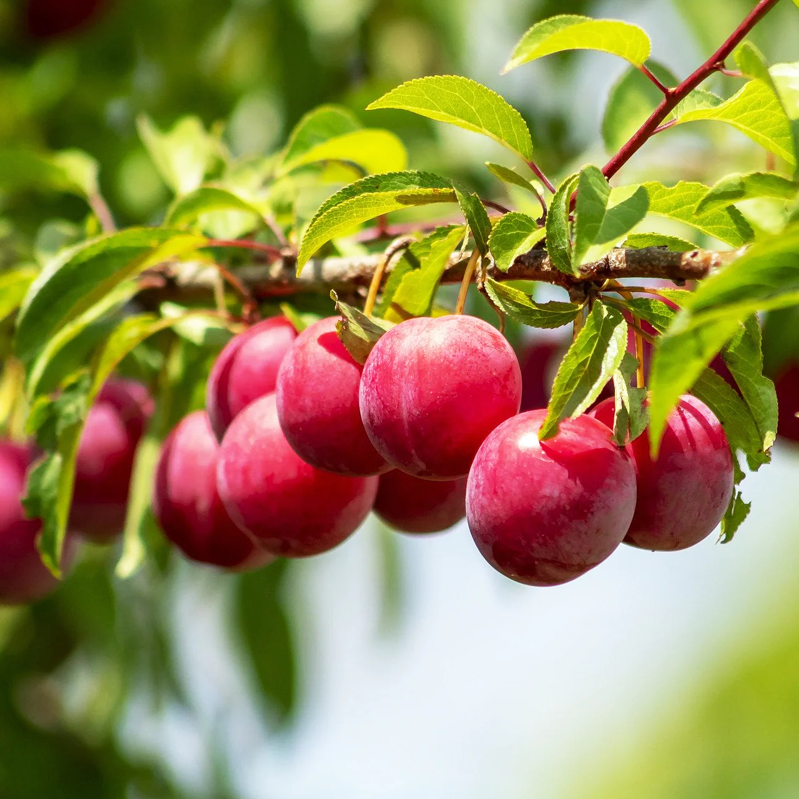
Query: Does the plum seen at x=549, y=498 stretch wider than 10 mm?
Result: Yep
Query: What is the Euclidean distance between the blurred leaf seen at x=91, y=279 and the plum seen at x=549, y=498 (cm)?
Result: Just about 15.6 cm.
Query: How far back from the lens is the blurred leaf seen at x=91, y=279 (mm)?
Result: 416 mm, roughly.
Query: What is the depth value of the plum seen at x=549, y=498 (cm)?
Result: About 32.4 cm.
